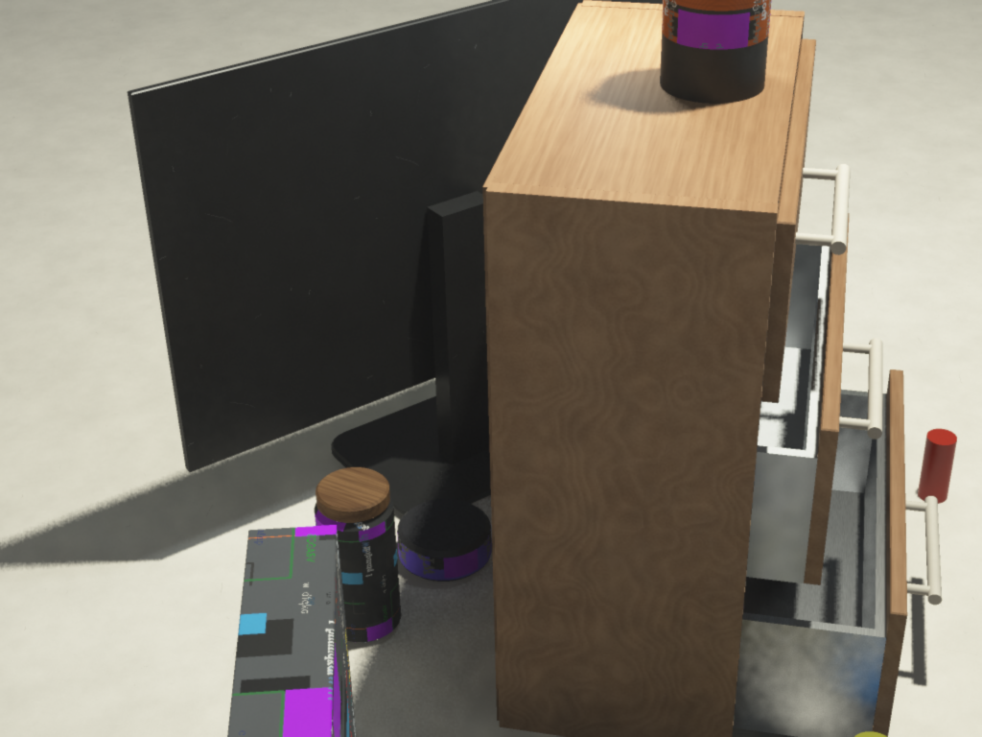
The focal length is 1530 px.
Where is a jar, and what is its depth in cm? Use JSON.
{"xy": [363, 549], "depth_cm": 124.3}
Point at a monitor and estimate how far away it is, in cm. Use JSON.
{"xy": [339, 238], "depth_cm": 133.9}
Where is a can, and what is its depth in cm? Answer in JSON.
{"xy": [444, 539], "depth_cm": 136.3}
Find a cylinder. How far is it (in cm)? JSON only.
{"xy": [937, 464], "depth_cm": 142.6}
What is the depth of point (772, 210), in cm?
93.5
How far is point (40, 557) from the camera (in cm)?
141.0
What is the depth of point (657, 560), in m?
1.093
